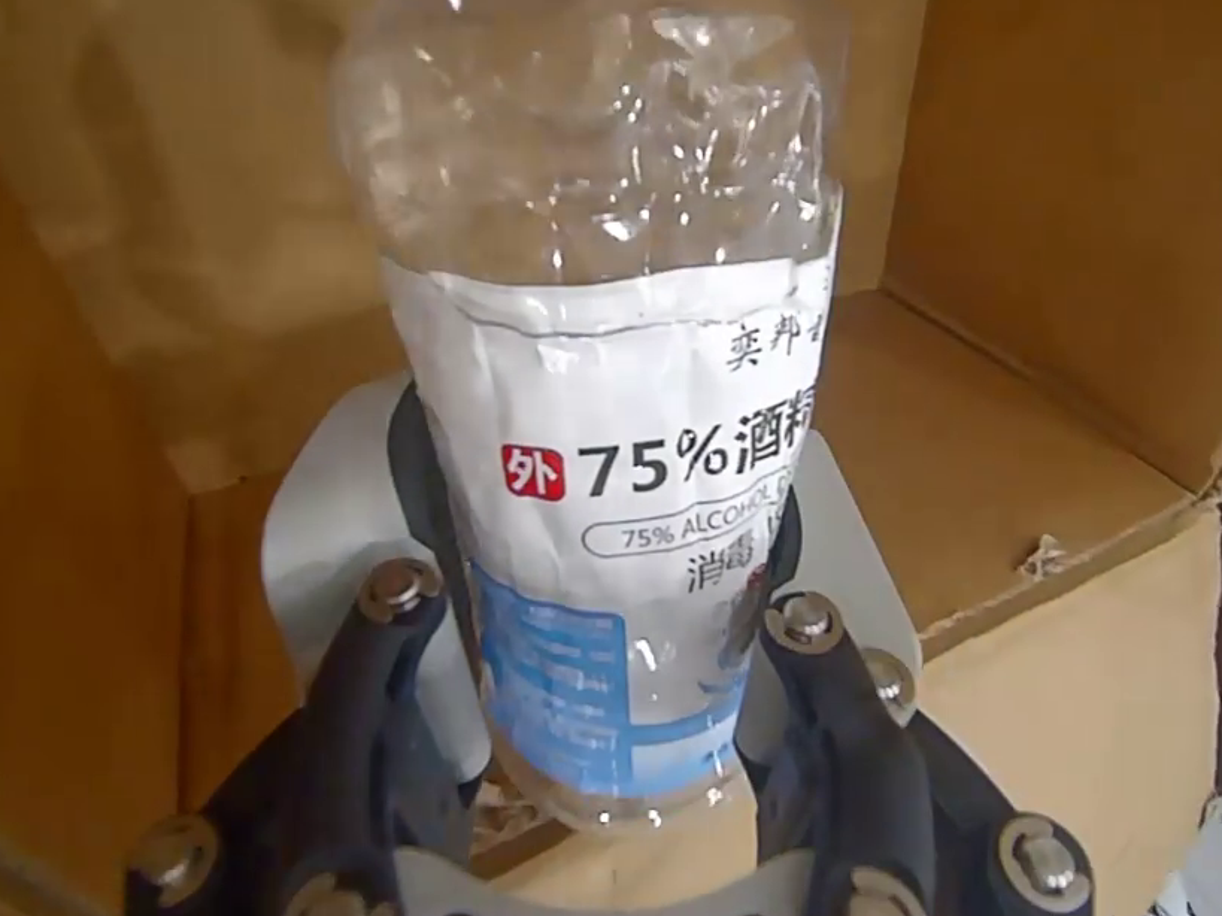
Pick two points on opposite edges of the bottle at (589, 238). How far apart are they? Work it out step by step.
Real span ≈ 5.2 cm
Endpoints: (375, 231), (835, 248)
Apparent span = sqrt((835 - 375)^2 + (248 - 231)^2) = 460 px
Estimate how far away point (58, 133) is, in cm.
17.1
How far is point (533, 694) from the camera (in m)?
0.110
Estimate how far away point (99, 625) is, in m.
0.150
